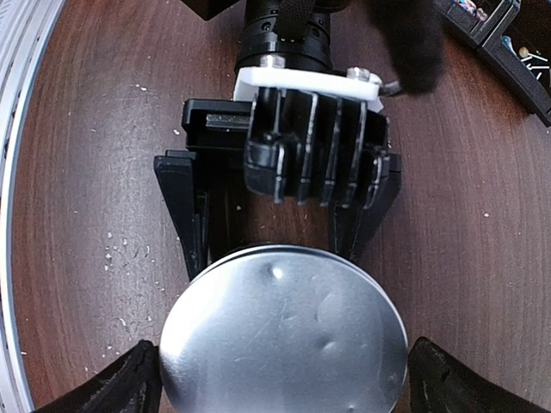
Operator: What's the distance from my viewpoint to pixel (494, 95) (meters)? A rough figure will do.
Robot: 0.24 m
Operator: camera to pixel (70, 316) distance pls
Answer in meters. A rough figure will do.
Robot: 0.17 m
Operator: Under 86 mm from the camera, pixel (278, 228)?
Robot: No
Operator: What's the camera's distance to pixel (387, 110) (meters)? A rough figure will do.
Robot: 0.22 m
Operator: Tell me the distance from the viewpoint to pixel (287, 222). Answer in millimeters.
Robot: 197 mm
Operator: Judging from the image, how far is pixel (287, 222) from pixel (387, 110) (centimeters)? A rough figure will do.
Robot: 12 cm
